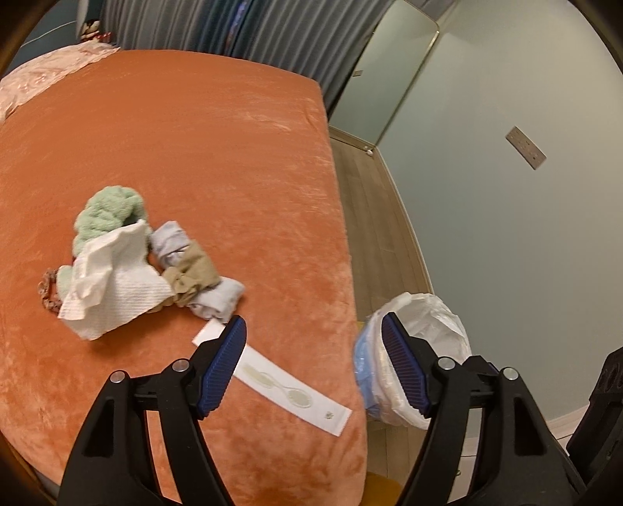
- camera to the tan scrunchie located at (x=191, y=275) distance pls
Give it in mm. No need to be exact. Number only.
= 260
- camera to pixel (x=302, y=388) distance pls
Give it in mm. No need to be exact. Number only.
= 273
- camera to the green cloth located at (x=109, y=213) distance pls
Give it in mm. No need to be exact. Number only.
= 215
